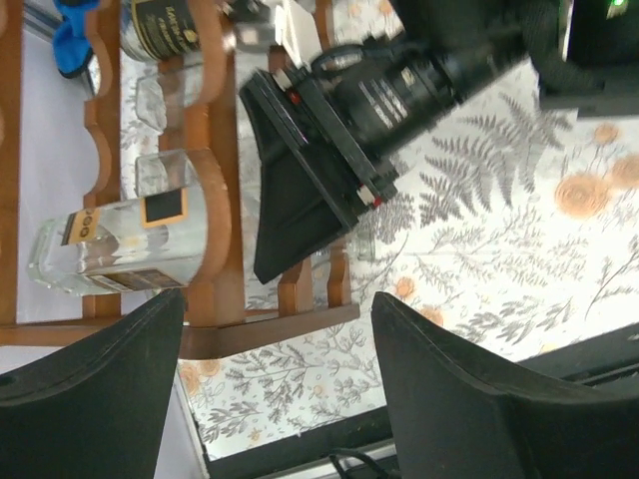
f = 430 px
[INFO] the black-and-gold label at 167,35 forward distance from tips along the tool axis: 41.3 centimeters
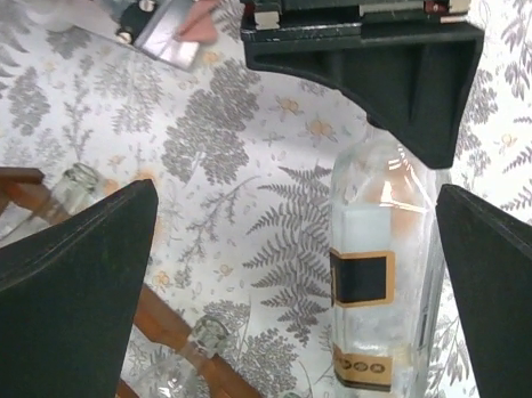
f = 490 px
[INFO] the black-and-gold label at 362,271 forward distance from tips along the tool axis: 3.2 centimeters
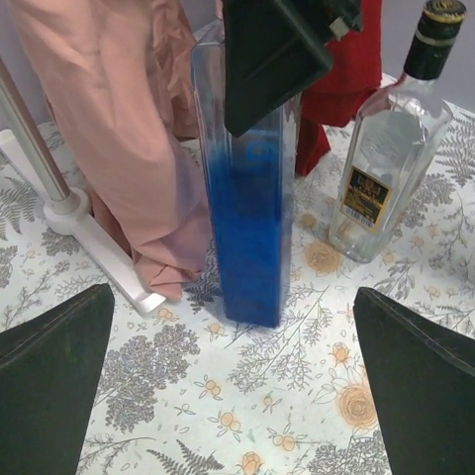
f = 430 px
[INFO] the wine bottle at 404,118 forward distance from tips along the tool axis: 22.2 centimeters
